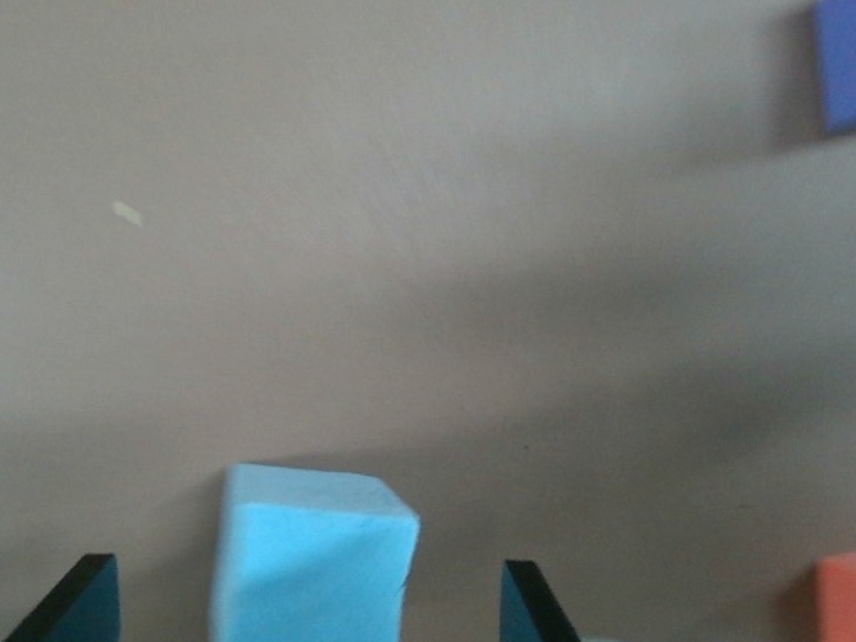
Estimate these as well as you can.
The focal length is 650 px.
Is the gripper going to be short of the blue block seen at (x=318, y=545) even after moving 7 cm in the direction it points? No.
